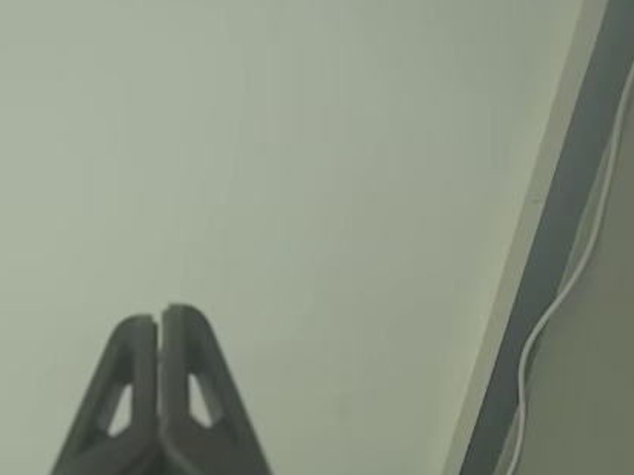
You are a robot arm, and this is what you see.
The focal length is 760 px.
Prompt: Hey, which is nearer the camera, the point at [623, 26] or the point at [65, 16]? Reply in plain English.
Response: The closer one is the point at [65, 16].

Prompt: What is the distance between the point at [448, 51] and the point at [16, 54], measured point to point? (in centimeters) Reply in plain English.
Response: That's roughly 39.1 cm.

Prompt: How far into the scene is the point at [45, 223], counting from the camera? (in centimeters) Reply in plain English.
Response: About 68.1 cm.

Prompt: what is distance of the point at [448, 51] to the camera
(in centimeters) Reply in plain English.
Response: It's roughly 73.9 cm from the lens.

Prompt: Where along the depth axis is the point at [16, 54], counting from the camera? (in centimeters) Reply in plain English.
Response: I'd estimate 60.9 cm.

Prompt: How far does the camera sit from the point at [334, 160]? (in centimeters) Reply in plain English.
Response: Around 74.8 cm.

